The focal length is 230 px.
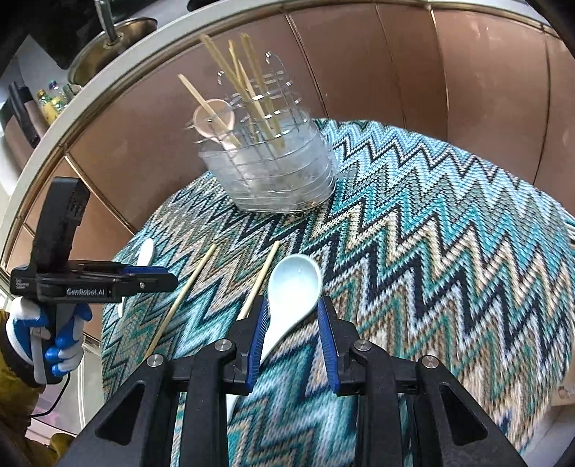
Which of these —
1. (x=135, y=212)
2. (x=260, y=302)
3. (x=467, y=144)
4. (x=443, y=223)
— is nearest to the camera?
(x=260, y=302)

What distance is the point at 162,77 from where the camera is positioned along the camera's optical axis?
32.0 cm

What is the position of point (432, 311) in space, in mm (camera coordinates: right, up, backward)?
(102, -54, -128)

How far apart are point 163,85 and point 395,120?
26.35 inches

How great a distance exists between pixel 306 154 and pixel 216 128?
3.53 inches

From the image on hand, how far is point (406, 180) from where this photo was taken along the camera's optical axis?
225 mm

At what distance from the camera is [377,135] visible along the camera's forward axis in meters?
0.30

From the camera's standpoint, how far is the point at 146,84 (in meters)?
0.31

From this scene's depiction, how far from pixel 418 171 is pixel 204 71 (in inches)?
17.03

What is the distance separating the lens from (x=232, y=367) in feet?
0.22

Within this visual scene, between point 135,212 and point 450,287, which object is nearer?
point 450,287

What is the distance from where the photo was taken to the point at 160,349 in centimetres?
19.2

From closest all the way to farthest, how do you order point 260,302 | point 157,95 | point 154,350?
point 260,302 → point 154,350 → point 157,95

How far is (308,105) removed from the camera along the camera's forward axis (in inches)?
19.40

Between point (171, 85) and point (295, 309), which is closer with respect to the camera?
point (295, 309)

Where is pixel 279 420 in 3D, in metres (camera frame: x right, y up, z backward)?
(-0.006, -0.128, -0.116)

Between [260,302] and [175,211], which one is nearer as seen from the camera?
[260,302]

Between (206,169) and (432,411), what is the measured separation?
534 millimetres

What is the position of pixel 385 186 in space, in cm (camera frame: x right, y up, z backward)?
(10.8, 5.3, -23.1)

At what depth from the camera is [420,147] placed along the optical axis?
0.26 metres

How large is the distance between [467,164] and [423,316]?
0.685 ft

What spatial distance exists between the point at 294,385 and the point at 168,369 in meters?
0.10

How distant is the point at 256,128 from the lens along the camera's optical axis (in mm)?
175
